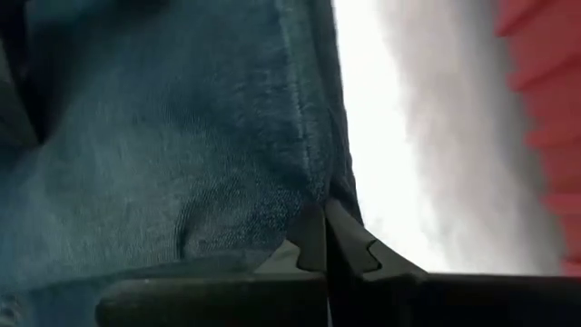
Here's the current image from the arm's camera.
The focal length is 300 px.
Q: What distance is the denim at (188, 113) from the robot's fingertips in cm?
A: 9 centimetres.
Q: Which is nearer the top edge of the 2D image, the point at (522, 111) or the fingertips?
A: The point at (522, 111).
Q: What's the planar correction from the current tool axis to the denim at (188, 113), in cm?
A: Left: 6 centimetres / up: 3 centimetres.
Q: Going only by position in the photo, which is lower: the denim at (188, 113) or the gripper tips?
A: The gripper tips.
